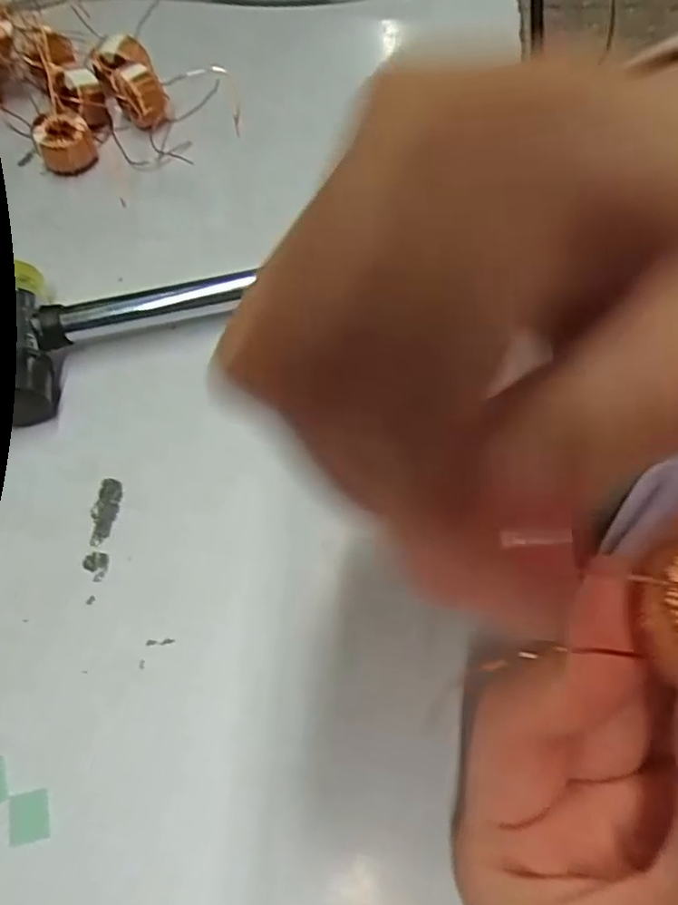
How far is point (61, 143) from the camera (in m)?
0.277
